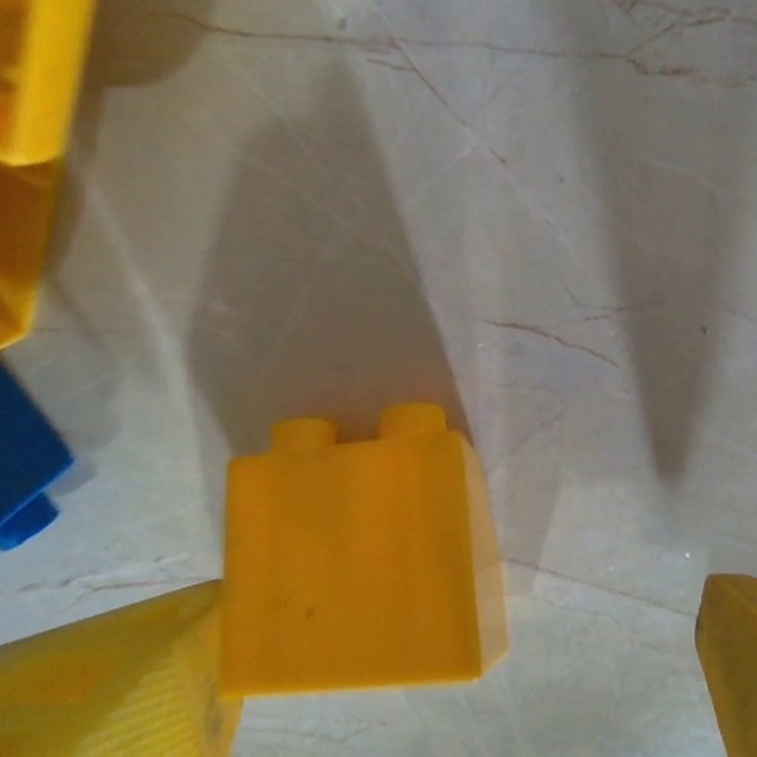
TCP correction for the yellow brick at (352,566) = left: 0.6 inches; up: 0.7 inches
